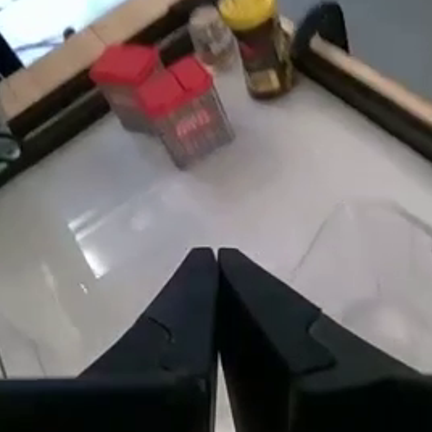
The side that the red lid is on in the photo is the left.
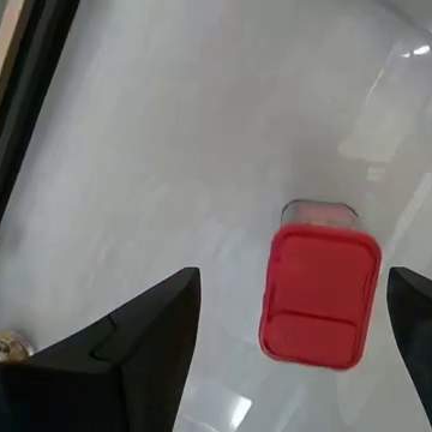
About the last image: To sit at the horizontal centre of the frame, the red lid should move left.
